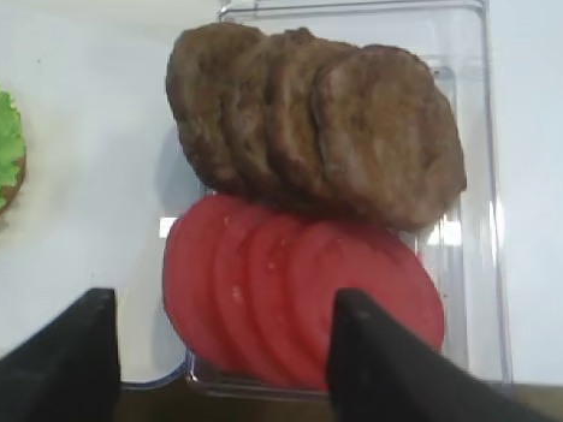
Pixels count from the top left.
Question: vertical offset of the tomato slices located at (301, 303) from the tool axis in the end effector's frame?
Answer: 6.1cm down

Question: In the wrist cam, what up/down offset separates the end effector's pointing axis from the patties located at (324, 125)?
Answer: 0.8cm up

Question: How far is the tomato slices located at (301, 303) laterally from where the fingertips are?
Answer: 3.3cm to the right

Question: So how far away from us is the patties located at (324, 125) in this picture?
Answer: 25.8cm

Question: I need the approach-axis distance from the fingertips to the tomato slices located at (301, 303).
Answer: 11.5cm

